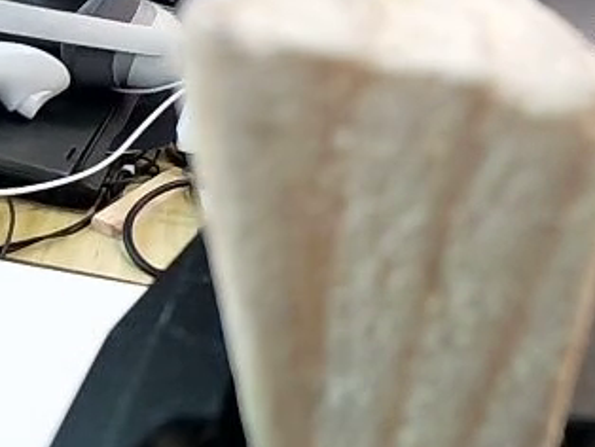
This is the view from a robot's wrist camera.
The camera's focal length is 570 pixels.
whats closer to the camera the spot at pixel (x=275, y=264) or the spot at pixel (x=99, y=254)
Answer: The spot at pixel (x=275, y=264).
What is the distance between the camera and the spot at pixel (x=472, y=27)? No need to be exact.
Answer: Approx. 5 cm.
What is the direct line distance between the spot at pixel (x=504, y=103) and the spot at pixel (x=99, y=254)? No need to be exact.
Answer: Approx. 40 cm.
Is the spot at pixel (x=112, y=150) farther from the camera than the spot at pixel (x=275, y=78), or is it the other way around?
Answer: The spot at pixel (x=112, y=150).
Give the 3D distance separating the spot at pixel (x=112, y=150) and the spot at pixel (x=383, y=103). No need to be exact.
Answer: Approx. 48 cm.
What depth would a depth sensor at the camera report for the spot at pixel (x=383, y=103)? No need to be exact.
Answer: Approx. 4 cm.
